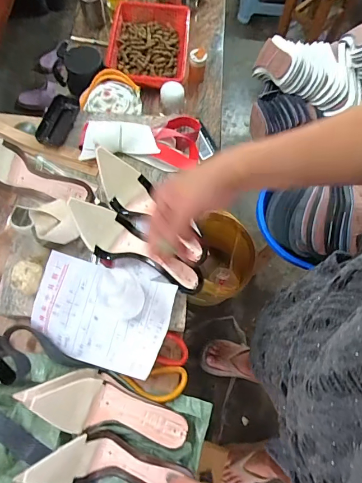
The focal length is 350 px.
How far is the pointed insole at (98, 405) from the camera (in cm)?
51.0
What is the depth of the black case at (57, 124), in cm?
66.3
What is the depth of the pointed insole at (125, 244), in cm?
54.8
